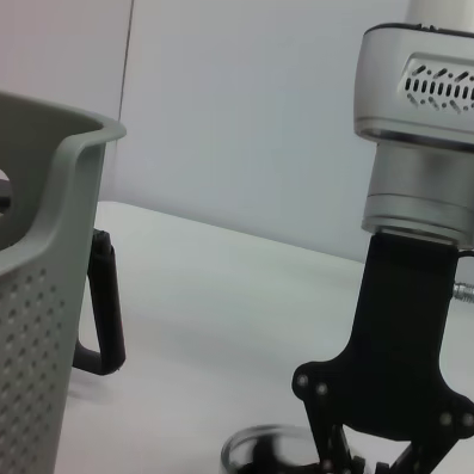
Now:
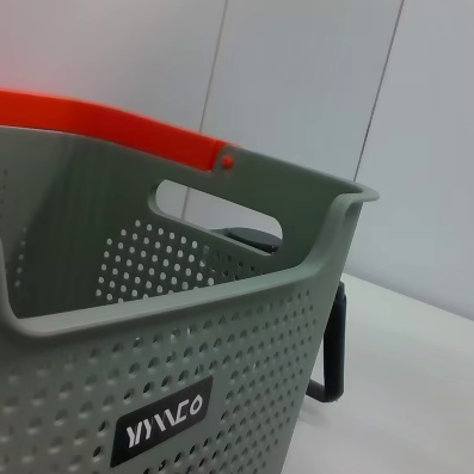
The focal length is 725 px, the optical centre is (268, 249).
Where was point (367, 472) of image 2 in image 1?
[161, 447]
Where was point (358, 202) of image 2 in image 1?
[97, 144]
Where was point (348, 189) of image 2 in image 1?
[84, 124]
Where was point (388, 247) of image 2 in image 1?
[168, 170]
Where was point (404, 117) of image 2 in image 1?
[166, 22]
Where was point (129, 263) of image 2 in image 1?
out of view
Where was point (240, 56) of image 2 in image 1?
out of view
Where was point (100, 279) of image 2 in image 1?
out of view
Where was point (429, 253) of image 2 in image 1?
[212, 172]
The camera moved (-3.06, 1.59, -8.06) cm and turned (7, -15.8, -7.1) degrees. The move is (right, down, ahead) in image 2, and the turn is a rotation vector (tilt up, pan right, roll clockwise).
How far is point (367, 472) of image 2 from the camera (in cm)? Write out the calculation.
Match in image 1: (161, 447)
Lens distortion: small
With the camera's turn undone = (161, 447) rotated by (-7, 15.8, 7.1) degrees = (331, 541)
Parallax in y = 541 - 472 = 69 px
Pixels from centre = 541 - 249 = 292 px
Depth = (focal length * move down - pixels from centre * move ahead) / parallax = (725 * 1.59 - 292 * (-8.06)) / 69 = (1152.75 - (-2353.52)) / 69 = 3506.27 / 69 = 50.8 cm
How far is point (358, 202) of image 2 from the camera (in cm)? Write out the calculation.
Match in image 1: (97, 144)
Lens distortion: small
With the camera's turn undone = (97, 144) rotated by (-7, 15.8, 7.1) degrees = (309, 228)
Parallax in x = 309 - 358 = -49 px
Pixels from centre = 309 - 268 = 41 px
Depth = (focal length * move right - pixels from centre * move ahead) / parallax = (725 * (-3.06) - 41 * (-8.06)) / (-49) = (-2218.5 - (-330.46)) / (-49) = -1888.04 / (-49) = 38.5 cm
